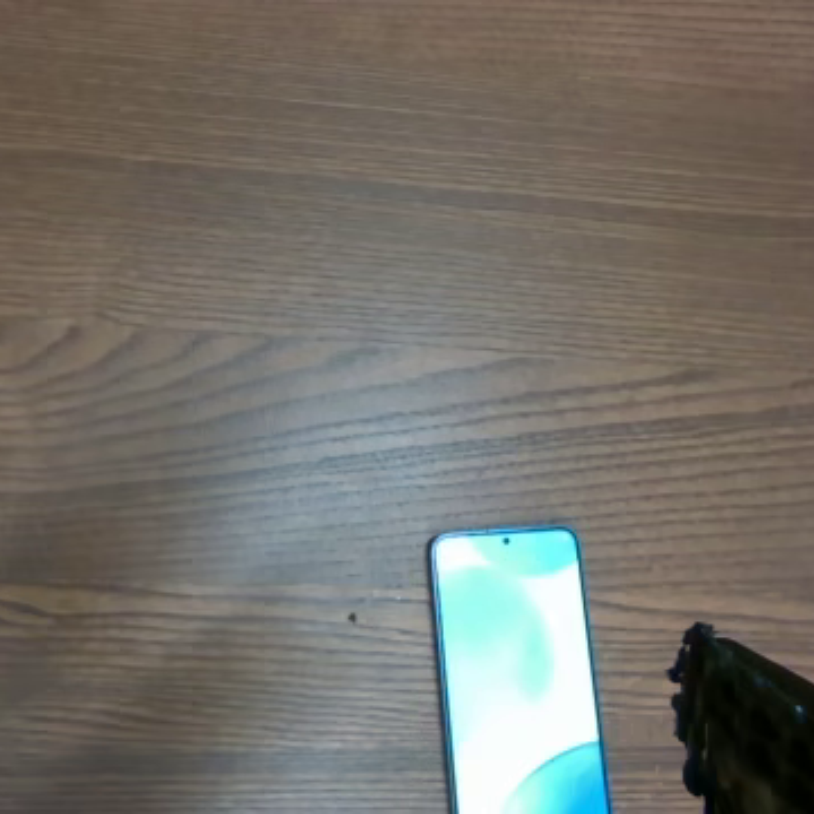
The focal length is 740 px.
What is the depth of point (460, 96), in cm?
41.1
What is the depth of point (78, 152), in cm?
37.0
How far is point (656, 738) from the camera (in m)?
0.356
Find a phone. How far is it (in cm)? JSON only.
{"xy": [509, 607], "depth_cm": 34.9}
